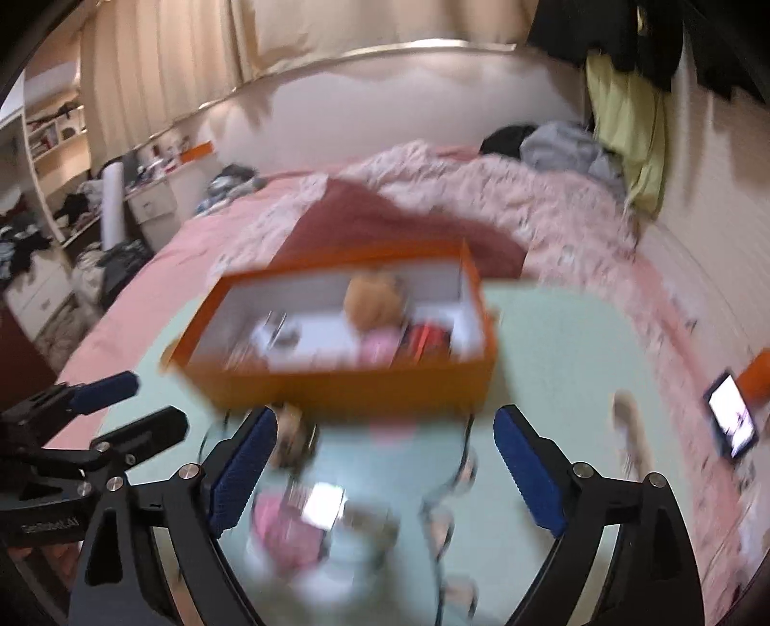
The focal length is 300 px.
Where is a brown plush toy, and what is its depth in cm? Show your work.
Pixel: (375, 303)
Endpoints: (343, 306), (402, 294)
Span in pixels = √((402 - 343)² + (306 - 294)²) = 60 px
True span ≈ 5.5 cm
Depth = focal length · true span / span in pixels = 300 · 5.5 / 60 = 27.5 cm
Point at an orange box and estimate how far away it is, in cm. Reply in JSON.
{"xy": [439, 275], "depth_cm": 26.7}
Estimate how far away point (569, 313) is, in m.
0.264
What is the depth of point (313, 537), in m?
0.142
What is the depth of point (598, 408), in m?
0.186
